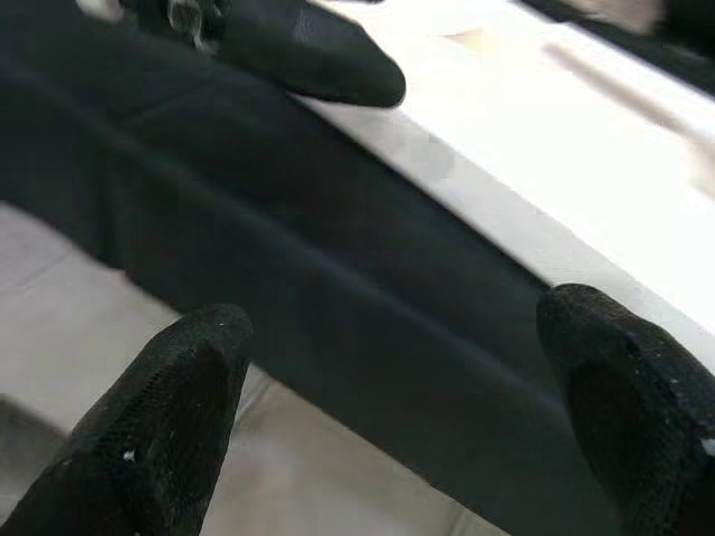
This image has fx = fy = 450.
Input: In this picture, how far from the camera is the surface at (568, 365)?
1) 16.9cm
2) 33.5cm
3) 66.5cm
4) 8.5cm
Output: 4
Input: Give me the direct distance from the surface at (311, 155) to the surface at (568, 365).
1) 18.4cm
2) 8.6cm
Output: 1
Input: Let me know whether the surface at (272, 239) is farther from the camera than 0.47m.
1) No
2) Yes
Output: 1
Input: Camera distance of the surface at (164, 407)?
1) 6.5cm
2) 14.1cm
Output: 1
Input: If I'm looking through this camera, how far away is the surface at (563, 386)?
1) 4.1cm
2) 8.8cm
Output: 2
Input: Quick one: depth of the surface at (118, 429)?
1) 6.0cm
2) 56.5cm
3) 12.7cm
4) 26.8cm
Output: 1
